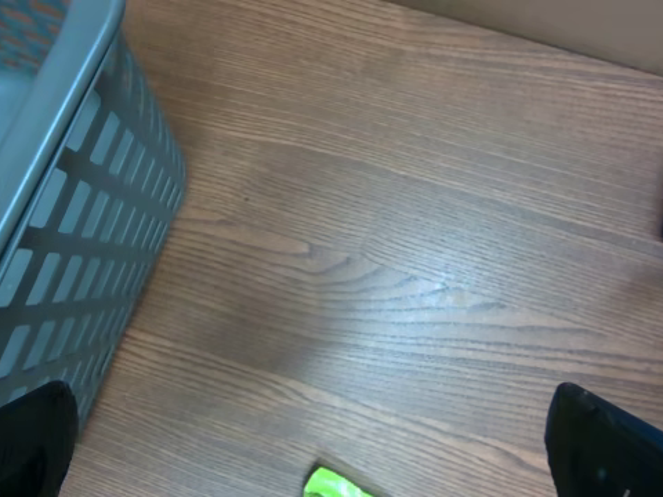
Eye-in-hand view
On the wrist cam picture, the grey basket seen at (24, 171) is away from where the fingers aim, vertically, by 3 cm up.
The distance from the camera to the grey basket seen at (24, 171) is 15 cm.
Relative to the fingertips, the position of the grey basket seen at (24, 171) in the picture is higher.
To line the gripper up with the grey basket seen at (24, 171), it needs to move 9 cm to the left.
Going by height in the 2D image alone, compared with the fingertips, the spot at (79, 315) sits higher.
